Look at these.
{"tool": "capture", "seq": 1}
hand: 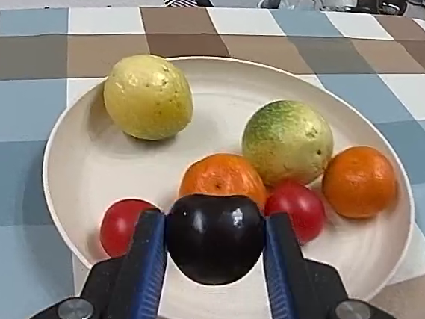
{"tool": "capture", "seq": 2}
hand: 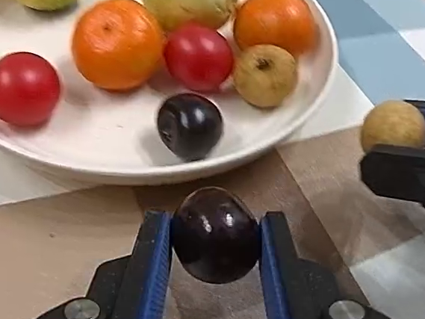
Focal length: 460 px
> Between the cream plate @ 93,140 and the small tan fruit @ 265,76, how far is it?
Around 7.7 cm
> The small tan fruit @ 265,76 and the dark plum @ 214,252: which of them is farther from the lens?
The small tan fruit
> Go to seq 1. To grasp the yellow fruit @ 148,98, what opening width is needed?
Around 5.1 cm
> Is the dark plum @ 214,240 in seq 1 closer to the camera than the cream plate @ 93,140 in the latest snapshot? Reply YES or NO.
YES
